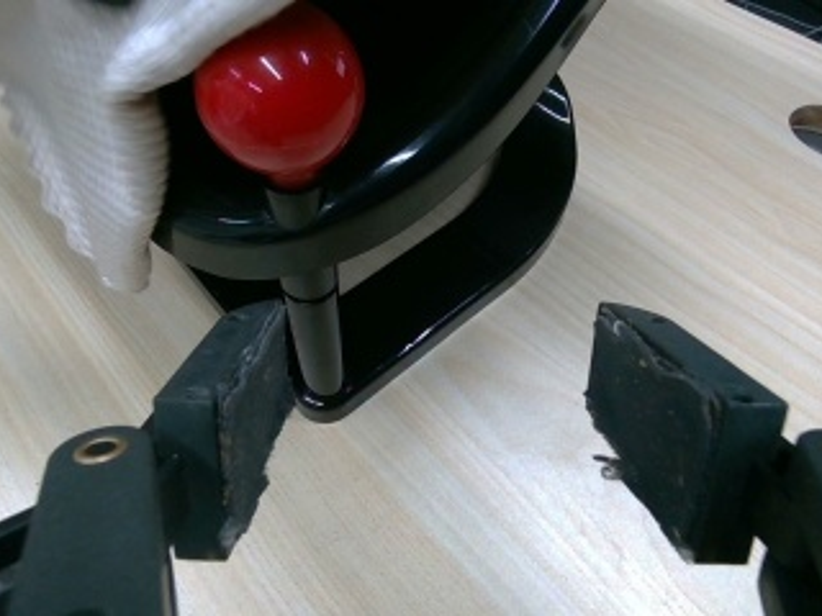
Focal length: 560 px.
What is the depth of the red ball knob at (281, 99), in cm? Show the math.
True span ~ 3.2 cm
Endpoints: (227, 153), (344, 37)
Span in pixels = sqrt((344 - 227)**2 + (153 - 37)**2) = 165 px
Distance from the camera = focal length * true span / span in pixels = 560 * 3.2 / 165 = 10.9 cm
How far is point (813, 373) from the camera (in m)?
0.234
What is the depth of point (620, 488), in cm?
20.5
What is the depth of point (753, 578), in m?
0.190
